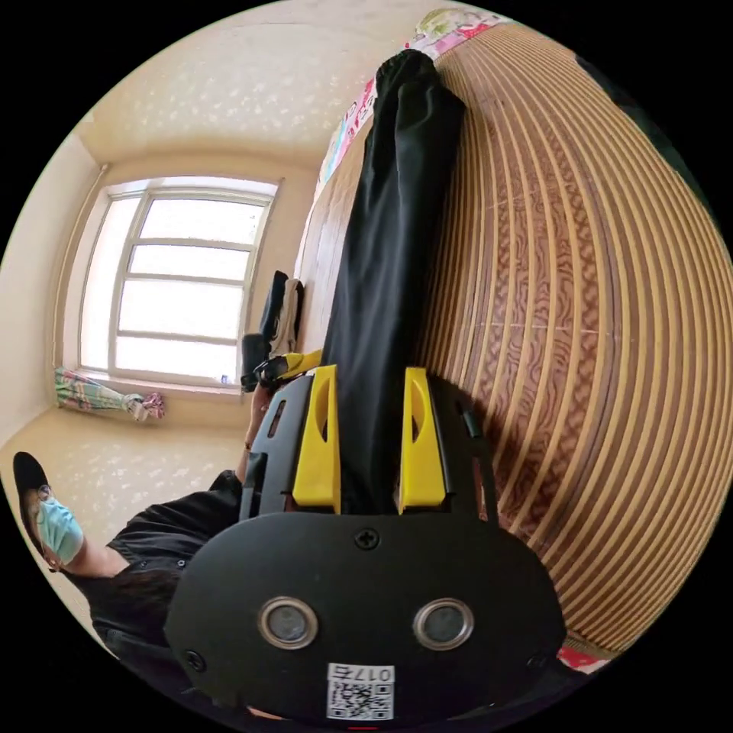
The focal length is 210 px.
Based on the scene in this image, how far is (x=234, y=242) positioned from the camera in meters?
1.482

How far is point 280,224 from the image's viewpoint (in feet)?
4.631

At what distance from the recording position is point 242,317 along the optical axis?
62.29 inches

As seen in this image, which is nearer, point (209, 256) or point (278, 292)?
point (278, 292)

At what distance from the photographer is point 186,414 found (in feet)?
4.884

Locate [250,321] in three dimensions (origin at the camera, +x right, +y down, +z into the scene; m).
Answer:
(-0.930, -0.434, 1.547)

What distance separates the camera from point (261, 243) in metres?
1.400

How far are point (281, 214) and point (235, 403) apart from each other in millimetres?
1664

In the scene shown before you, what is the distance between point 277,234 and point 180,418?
179.9cm

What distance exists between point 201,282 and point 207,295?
134mm

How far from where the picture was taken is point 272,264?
1486 mm

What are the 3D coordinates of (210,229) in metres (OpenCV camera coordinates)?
(-1.424, -1.335, 1.360)

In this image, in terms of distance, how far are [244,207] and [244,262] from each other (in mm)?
582

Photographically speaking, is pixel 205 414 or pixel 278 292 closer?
pixel 278 292

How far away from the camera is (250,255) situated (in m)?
1.541

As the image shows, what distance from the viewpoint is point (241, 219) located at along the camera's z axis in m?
1.455

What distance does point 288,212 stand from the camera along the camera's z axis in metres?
1.401

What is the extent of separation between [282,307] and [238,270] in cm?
130.4

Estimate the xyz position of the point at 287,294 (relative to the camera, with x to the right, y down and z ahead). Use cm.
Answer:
(-31.1, -32.2, 77.8)

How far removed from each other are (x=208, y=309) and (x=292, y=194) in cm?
124.7
